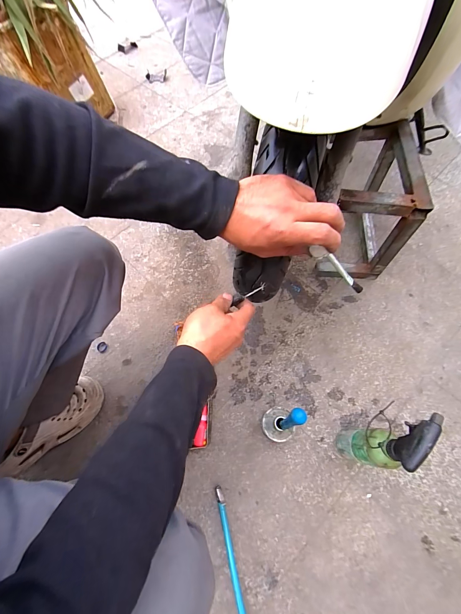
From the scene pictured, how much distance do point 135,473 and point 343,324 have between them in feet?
2.016

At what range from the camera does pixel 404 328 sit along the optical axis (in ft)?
2.323

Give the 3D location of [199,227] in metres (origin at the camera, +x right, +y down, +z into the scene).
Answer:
(-0.037, -0.095, 0.329)

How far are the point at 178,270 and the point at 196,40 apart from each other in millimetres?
579

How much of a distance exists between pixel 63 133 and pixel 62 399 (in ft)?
1.710

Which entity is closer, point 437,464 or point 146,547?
point 146,547

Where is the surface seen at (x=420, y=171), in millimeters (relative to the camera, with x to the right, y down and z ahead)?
(373, -267, 546)

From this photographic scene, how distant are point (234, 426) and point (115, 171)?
1.835ft

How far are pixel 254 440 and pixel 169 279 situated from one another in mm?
480

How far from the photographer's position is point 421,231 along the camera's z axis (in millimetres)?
810

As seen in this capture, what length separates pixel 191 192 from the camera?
298 mm

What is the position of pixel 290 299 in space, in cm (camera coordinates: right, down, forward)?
(16.4, -1.9, 75.5)

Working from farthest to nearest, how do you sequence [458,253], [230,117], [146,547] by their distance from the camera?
[230,117] > [458,253] > [146,547]

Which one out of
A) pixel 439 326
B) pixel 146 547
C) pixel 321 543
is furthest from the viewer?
pixel 439 326

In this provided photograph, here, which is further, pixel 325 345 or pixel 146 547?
pixel 325 345

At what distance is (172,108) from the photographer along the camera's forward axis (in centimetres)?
115.1

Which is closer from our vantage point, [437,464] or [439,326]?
[437,464]

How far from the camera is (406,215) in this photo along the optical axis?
548 millimetres

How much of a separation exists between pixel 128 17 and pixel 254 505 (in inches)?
77.98

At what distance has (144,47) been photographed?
134.6 centimetres

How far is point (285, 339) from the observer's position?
71.1 centimetres

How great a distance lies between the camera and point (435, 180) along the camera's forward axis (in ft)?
2.902

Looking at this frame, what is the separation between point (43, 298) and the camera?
1.247 ft
